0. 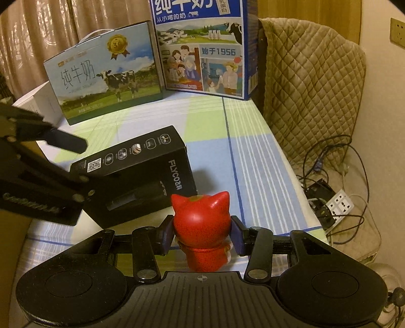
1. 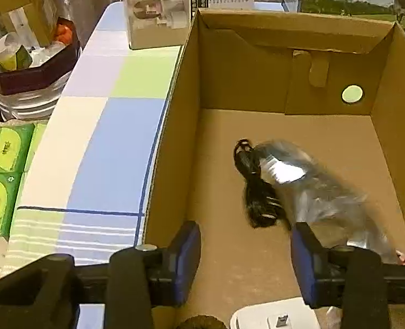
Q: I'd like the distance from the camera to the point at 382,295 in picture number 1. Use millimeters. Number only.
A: 75
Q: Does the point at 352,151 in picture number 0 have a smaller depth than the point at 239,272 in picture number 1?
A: nope
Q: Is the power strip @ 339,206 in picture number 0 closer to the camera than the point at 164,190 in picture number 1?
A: nope
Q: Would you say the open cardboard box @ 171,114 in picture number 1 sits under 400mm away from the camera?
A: yep
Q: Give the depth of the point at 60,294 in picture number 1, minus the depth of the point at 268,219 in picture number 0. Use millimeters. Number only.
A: -119
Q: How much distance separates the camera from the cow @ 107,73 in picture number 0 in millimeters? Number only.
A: 340
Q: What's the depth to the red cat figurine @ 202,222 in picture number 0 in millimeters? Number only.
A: 114
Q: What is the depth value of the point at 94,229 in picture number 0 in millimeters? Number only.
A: 206
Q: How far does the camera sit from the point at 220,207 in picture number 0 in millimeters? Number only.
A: 120
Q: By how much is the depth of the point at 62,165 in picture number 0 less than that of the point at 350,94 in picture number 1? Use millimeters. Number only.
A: 137
